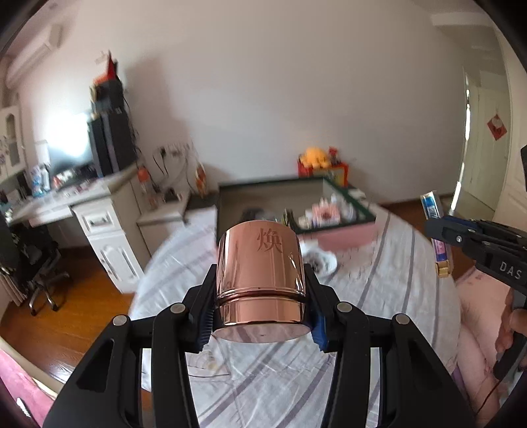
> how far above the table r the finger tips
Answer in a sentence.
The tool tip's height over the table is 129 millimetres.
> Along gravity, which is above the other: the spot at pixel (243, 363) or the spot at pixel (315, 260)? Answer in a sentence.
Of the spot at pixel (243, 363) and the spot at pixel (315, 260), the spot at pixel (315, 260) is higher.
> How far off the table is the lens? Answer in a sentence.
The lens's height over the table is 224 millimetres.
